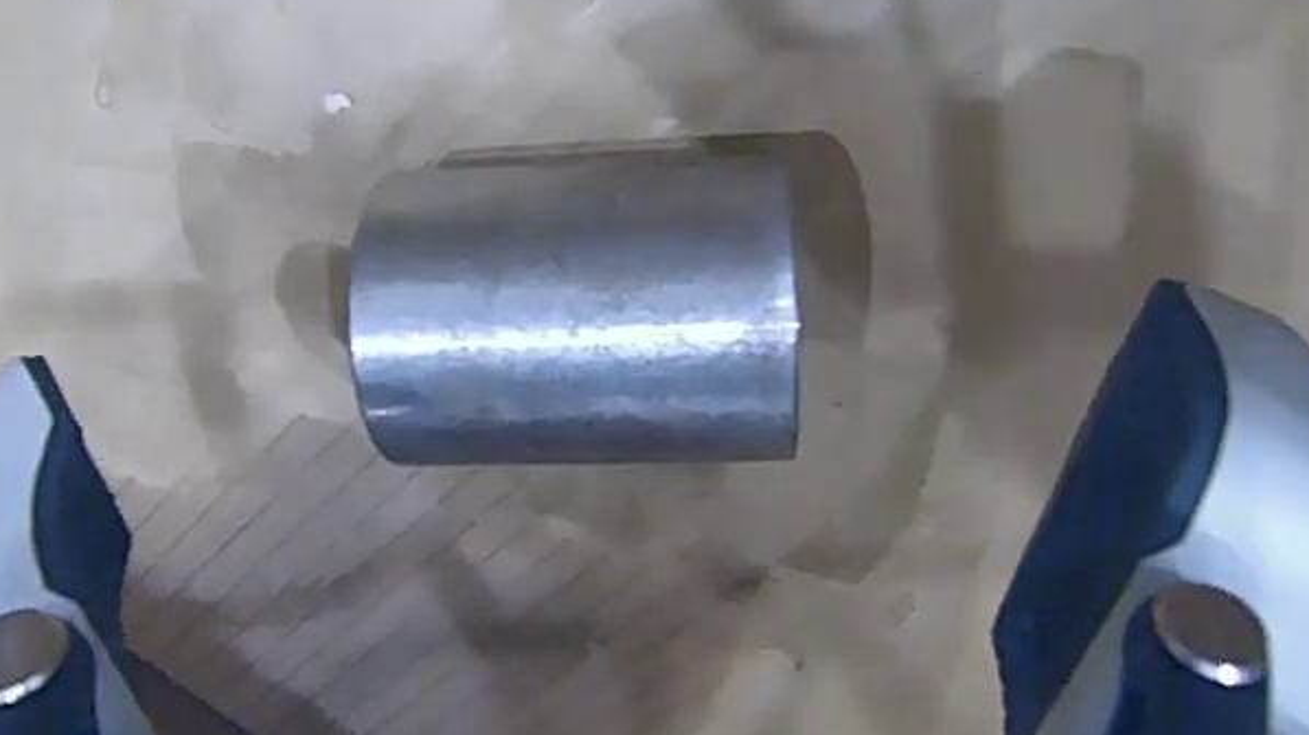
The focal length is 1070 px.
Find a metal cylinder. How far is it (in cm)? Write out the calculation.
Pixel: (579, 330)
Edge pixels: (346, 310), (798, 302)
Size in the image = sqrt((798 - 346)**2 + (310 - 302)**2) = 452 px
Physical size ~ 5.4 cm
Depth = focal length * physical size / size in the image = 1070 * 5.4 / 452 = 12.8 cm
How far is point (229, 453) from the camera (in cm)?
17.5
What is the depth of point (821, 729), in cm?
19.3
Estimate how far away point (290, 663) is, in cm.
19.4
